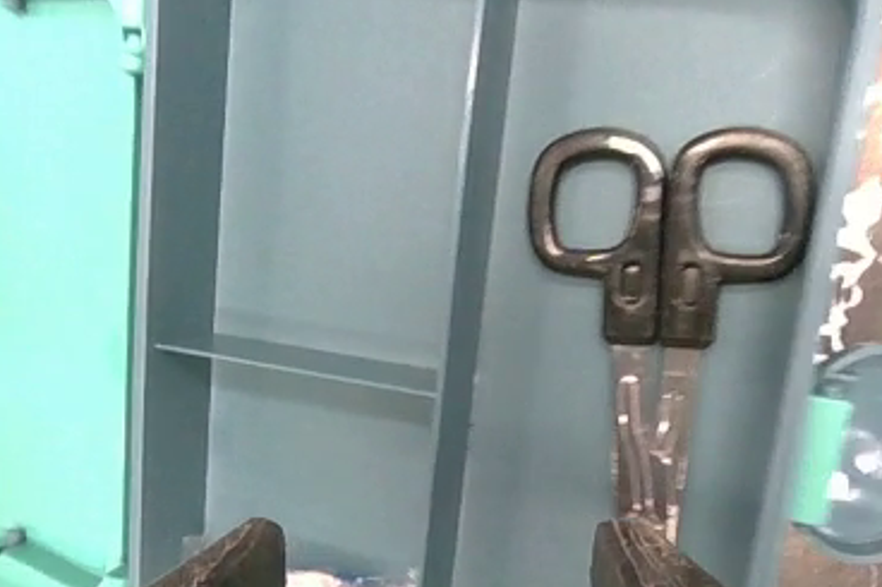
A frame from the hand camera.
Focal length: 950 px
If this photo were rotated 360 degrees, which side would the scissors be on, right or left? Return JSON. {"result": "right"}
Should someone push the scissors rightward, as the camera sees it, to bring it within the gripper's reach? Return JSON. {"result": "no"}
